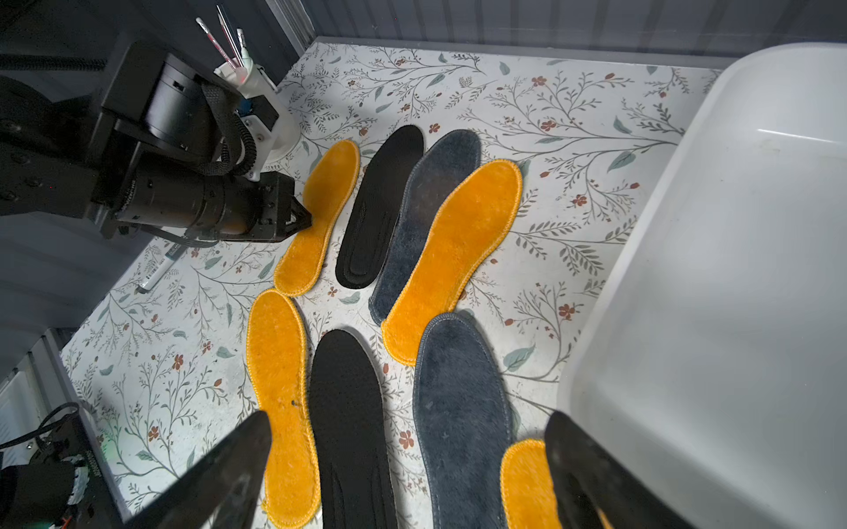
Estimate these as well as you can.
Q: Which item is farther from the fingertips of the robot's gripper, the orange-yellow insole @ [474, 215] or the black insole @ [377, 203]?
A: black insole
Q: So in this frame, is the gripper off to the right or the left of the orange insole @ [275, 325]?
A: right
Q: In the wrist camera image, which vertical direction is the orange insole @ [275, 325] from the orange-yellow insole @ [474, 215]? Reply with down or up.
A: down
